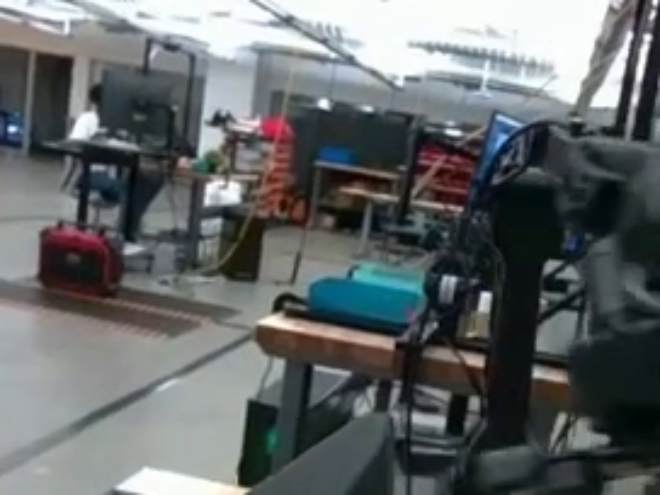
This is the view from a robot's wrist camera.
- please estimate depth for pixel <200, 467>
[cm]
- 299.5 cm.
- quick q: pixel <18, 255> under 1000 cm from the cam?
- Yes.
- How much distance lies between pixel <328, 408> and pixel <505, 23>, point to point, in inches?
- 147.3 in.
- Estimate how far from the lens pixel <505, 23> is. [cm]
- 514.1 cm.
